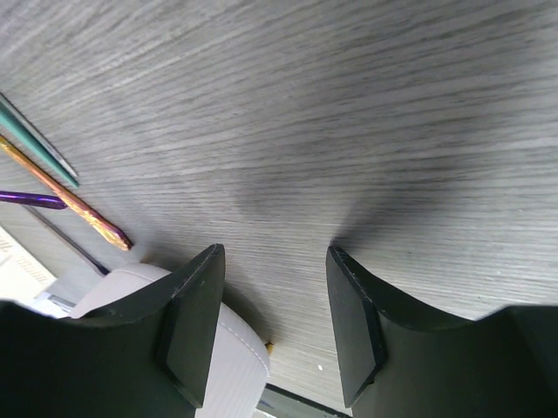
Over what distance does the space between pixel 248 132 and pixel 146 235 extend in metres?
0.148

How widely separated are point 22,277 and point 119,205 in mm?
392

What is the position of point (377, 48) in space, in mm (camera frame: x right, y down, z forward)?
(24, -40, 84)

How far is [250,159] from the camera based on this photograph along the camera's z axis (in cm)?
13.3

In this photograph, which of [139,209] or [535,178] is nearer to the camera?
[535,178]

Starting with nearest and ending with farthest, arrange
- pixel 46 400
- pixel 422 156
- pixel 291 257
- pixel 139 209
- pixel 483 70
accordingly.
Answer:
pixel 46 400, pixel 483 70, pixel 422 156, pixel 291 257, pixel 139 209

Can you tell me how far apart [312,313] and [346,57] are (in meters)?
0.154

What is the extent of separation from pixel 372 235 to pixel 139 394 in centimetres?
9.4

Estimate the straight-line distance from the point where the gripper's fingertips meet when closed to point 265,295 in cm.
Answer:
7.6

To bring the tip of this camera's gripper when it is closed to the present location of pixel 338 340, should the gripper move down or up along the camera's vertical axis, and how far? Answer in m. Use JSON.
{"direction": "down", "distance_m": 0.028}

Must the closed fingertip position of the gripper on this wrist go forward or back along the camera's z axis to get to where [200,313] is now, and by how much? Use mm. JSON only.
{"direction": "back", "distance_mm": 46}

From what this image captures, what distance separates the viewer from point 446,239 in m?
0.116

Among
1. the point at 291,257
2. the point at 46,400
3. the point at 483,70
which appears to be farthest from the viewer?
the point at 291,257

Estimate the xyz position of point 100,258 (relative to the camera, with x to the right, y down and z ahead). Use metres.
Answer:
(-0.177, 0.049, 0.334)

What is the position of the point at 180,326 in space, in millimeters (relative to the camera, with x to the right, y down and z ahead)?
(-25, 29, 84)

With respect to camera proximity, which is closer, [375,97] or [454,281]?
[375,97]

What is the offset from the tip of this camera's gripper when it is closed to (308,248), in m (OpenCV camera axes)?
(0.016, 0.000, 0.008)

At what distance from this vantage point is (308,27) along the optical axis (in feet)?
0.288

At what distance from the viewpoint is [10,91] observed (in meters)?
0.184

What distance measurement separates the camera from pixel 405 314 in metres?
0.072

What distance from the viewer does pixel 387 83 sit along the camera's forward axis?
8.9 centimetres

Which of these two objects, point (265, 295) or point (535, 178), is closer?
point (535, 178)

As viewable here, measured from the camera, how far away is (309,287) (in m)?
0.182

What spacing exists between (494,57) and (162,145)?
0.128 meters

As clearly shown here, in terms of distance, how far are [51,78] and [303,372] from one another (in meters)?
0.270

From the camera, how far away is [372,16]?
79 mm

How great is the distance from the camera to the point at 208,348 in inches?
4.58
